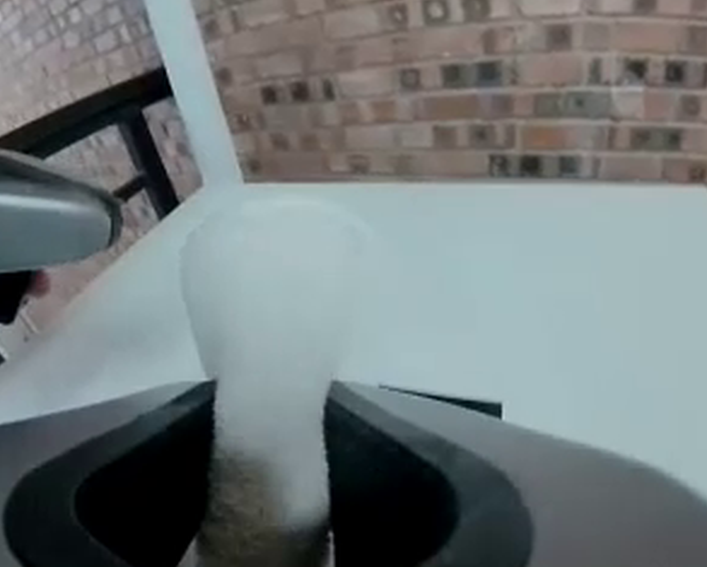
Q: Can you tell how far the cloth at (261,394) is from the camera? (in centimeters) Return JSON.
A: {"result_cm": 10.0}
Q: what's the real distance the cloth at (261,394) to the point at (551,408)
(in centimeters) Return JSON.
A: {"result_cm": 23.3}
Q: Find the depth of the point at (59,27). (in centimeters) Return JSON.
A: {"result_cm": 74.7}
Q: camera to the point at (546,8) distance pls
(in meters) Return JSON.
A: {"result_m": 0.489}
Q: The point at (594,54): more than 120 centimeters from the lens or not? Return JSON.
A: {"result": false}
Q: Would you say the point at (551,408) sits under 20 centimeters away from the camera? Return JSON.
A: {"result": false}
